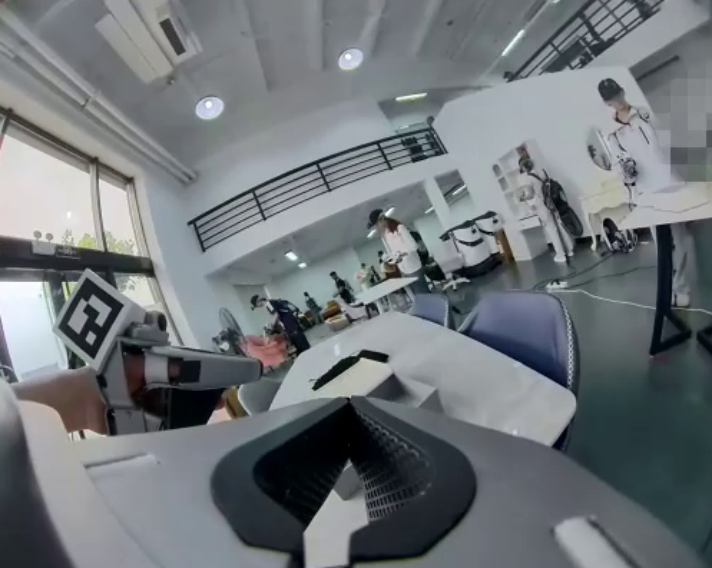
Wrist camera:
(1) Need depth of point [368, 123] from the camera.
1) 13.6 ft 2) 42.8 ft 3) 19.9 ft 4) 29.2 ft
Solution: 1
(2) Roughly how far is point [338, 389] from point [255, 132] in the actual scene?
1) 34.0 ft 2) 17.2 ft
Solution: 2
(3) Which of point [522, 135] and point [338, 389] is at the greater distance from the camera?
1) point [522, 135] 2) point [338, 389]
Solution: 1
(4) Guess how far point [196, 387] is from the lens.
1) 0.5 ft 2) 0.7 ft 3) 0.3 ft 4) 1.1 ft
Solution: 1
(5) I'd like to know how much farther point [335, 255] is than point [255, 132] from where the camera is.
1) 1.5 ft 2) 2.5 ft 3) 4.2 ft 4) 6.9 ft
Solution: 4
